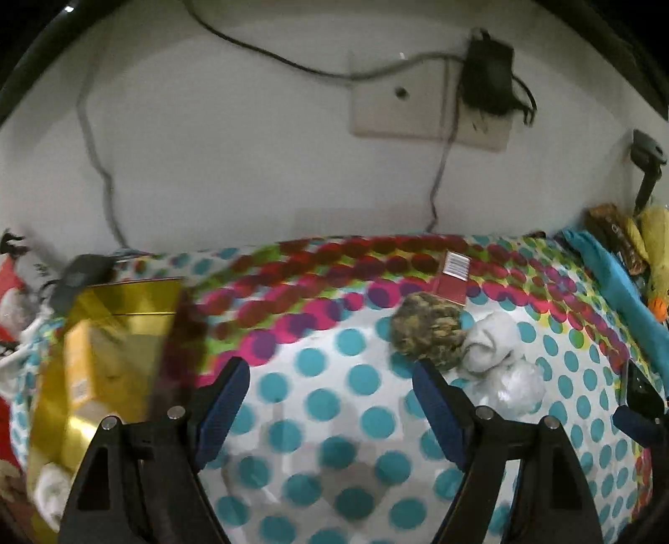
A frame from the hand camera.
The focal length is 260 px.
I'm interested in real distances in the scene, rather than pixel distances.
How far from the spot at (455,409) is the spot at (385,133)? Answer: about 22.3 cm
From where this photo was taken, how far away is the spot at (243,131)? Answer: about 19.2 cm
Is the spot at (237,463) more distant from the camera than 26 cm? Answer: no
